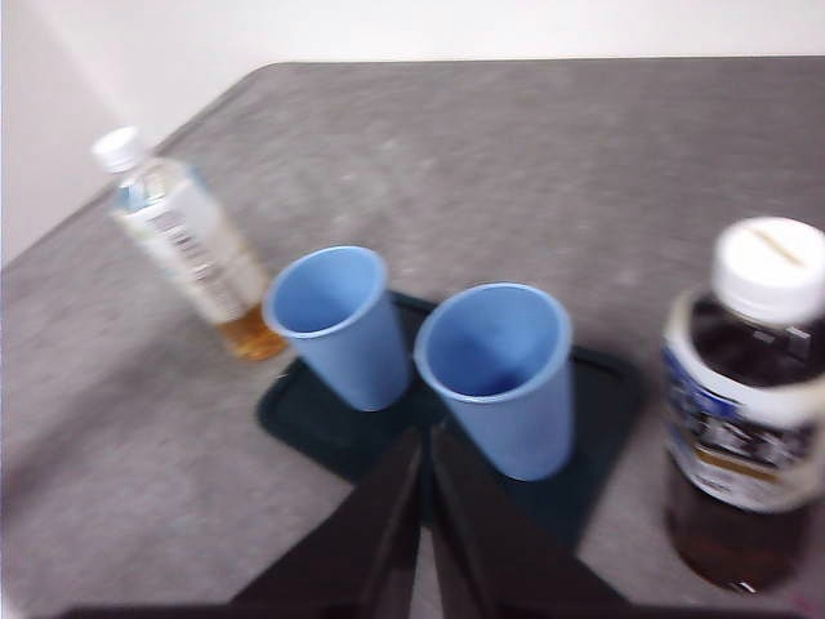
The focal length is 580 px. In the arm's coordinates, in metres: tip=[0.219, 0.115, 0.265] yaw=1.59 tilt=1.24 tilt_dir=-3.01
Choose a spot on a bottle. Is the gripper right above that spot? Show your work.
Bottle: pixel (164, 209)
Where the gripper would land: below the picture
Offset right in the picture ≈ -0.201 m
Offset up in the picture ≈ 0.269 m
Picture right, in the arm's axes = (cos(yaw), sin(yaw)) = (cos(1.59), sin(1.59)) = (-0.019, 1.000)
Picture up, in the arm's axes = (-sin(yaw), cos(yaw)) = (-1.000, -0.019)
Move = offset right * picture right + offset up * picture up = -0.201 * (-0.019, 1.000) + 0.269 * (-1.000, -0.019) = (-0.265, -0.206) m
Goal = tip + move = (0.219, 0.115) + (-0.265, -0.206) = (-0.046, -0.091) m
Distance to move = sqrt((-0.265)^2 + (-0.206)^2) = 0.336 m
Lined up (within 0.02 m)? 0.336 >= 0.02, so no
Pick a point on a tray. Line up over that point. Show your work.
Tray: pixel (302, 413)
Where the gripper would land: below the picture
Offset right in the picture ≈ -0.171 m
Offset up in the picture ≈ 0.216 m
Picture right, in the arm's axes = (cos(yaw), sin(yaw)) = (cos(1.59), sin(1.59)) = (-0.019, 1.000)
Picture up, in the arm's axes = (-sin(yaw), cos(yaw)) = (-1.000, -0.019)
Move = offset right * picture right + offset up * picture up = -0.171 * (-0.019, 1.000) + 0.216 * (-1.000, -0.019) = (-0.213, -0.175) m
Goal = tip + move = (0.219, 0.115) + (-0.213, -0.175) = (0.006, -0.060) m
Distance to move = sqrt((-0.213)^2 + (-0.175)^2) = 0.276 m
Lined up before the move (within 0.02 m)? 0.276 >= 0.02, so no
